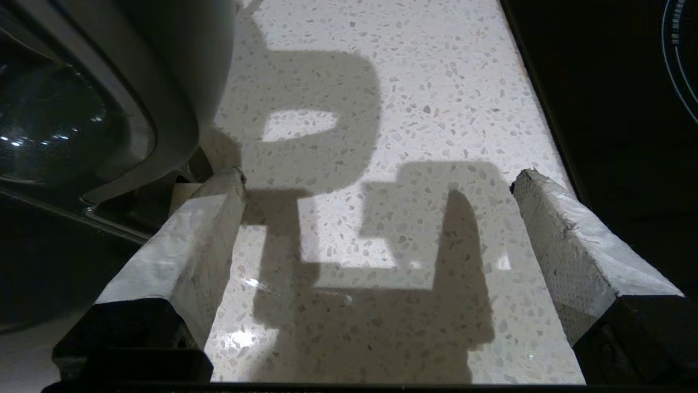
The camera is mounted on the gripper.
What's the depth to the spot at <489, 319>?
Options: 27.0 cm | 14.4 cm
14.4 cm
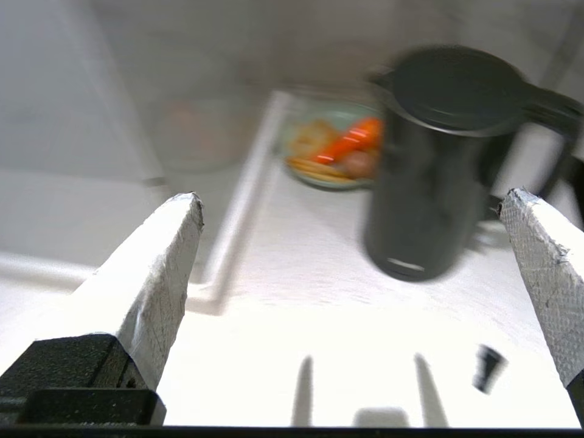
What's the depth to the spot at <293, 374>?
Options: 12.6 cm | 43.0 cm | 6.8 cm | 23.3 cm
43.0 cm
